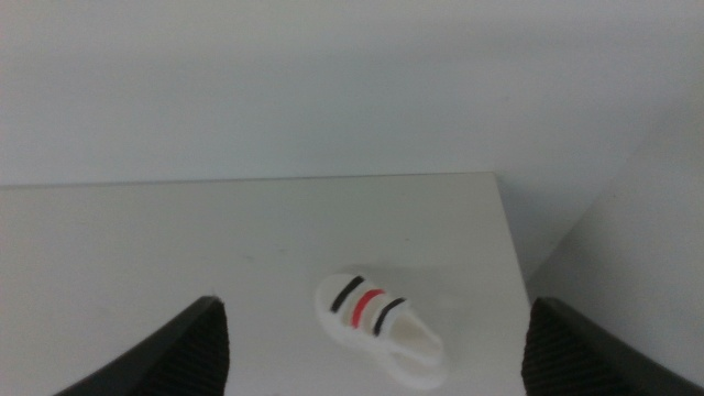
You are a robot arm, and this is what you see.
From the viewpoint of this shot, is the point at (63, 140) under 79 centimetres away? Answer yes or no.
Yes
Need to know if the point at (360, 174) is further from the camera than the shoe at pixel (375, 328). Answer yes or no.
Yes
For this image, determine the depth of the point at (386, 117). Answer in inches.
18.4 inches
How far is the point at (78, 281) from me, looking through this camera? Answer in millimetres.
468 millimetres
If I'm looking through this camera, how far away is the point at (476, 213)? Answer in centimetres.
52.5 centimetres
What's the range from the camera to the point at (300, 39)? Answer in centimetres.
38.6 centimetres
